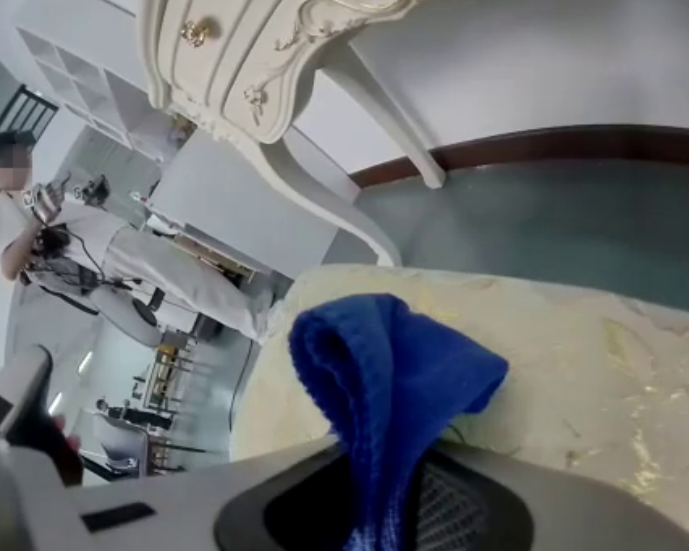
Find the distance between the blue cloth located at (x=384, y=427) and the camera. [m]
around 0.072 m

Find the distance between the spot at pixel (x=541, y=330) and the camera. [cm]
around 7.4 cm

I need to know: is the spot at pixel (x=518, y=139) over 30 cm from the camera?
yes

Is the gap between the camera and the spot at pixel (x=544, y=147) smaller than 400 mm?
no

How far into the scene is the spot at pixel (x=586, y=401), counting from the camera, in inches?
around 2.0 in

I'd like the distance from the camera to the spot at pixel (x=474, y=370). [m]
around 0.083 m

